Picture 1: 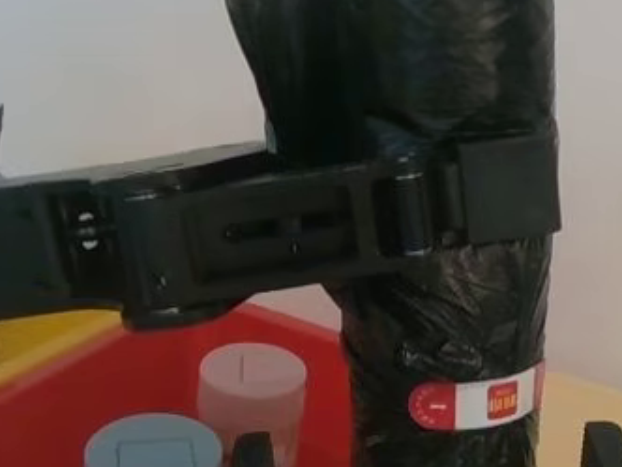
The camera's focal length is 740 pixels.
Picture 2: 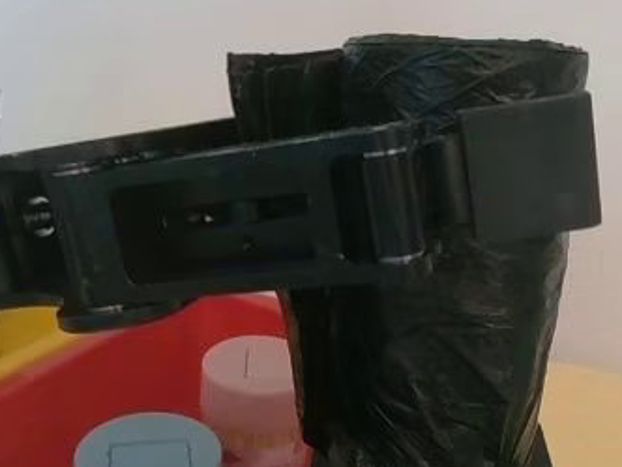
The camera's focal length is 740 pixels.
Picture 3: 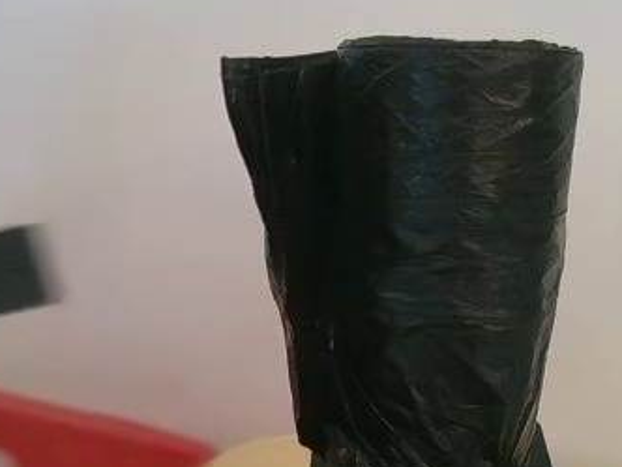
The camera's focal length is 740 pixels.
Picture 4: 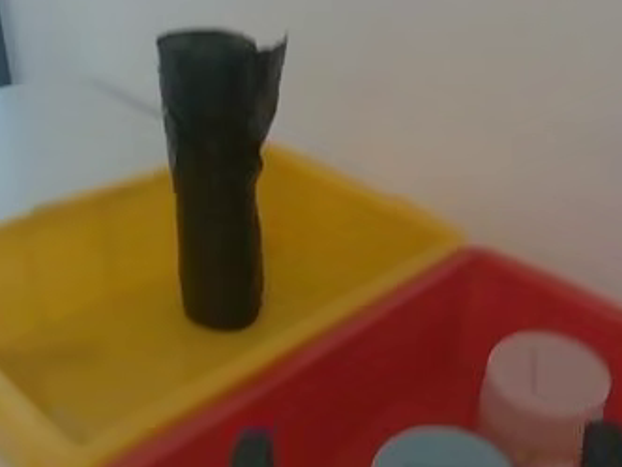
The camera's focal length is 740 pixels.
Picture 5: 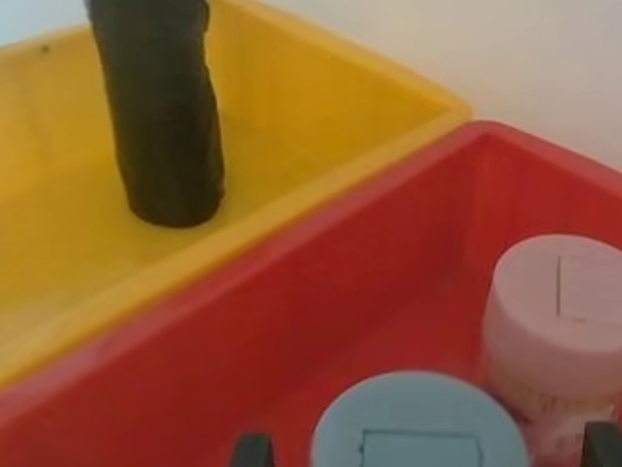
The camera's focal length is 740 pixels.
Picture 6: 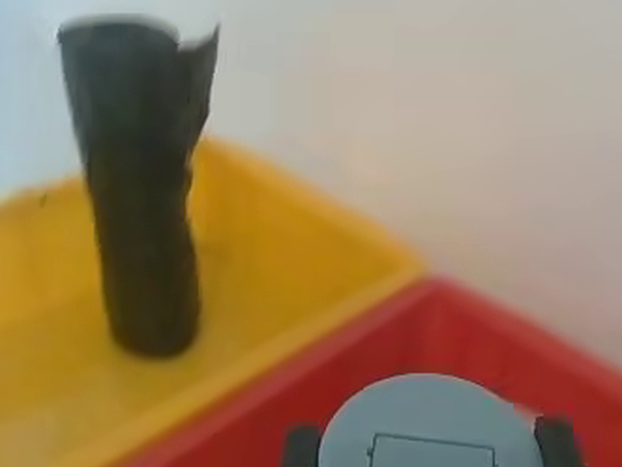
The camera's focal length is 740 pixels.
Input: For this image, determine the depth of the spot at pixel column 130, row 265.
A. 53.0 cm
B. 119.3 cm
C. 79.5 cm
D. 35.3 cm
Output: D
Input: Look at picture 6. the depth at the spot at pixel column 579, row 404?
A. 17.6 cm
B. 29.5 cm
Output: B
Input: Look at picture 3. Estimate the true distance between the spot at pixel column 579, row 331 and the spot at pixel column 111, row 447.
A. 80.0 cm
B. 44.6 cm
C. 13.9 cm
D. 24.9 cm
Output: D
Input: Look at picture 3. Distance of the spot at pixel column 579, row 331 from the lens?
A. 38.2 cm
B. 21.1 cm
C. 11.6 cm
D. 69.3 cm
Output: A
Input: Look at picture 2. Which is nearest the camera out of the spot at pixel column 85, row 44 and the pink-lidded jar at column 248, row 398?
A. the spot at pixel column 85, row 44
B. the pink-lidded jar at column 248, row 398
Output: B
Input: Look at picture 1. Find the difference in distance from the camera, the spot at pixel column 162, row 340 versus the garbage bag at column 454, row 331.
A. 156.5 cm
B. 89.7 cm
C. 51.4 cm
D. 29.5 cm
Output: D
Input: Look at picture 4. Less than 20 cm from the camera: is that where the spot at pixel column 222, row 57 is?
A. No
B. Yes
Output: A
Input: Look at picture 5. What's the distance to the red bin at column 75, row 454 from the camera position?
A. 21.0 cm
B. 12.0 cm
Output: A
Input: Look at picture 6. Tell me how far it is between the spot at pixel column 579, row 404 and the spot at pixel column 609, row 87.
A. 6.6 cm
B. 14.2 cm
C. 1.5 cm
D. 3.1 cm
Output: B
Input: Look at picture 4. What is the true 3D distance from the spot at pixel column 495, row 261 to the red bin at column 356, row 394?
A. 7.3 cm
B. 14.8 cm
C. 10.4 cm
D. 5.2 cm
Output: C
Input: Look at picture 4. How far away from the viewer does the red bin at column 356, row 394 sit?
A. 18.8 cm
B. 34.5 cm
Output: B
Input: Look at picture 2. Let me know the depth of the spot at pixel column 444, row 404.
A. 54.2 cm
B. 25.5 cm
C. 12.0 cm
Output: C
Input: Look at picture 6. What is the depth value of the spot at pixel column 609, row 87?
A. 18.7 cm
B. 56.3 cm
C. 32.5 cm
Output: C
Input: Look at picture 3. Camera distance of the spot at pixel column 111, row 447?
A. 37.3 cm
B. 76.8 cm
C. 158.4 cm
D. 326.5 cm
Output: A
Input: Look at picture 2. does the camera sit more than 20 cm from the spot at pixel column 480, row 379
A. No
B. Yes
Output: A
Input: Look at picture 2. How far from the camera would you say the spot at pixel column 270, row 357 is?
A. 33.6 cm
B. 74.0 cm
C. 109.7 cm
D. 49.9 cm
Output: A
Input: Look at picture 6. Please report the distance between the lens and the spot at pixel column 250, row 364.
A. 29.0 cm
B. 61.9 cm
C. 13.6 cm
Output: A
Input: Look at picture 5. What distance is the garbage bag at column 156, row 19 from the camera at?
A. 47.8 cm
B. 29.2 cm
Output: B
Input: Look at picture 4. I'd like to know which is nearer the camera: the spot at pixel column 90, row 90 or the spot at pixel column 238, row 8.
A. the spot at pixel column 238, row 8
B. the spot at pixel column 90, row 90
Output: A
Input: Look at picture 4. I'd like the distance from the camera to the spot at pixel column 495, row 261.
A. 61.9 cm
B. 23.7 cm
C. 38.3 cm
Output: C
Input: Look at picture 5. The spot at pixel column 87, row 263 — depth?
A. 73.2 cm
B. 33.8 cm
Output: B
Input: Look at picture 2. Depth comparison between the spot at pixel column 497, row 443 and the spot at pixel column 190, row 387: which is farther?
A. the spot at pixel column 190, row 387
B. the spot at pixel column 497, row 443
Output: A
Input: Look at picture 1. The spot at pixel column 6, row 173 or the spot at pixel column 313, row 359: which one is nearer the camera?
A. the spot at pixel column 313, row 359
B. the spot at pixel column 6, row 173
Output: A
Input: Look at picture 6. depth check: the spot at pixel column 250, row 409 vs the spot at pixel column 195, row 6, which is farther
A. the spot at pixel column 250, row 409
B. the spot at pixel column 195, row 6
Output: B
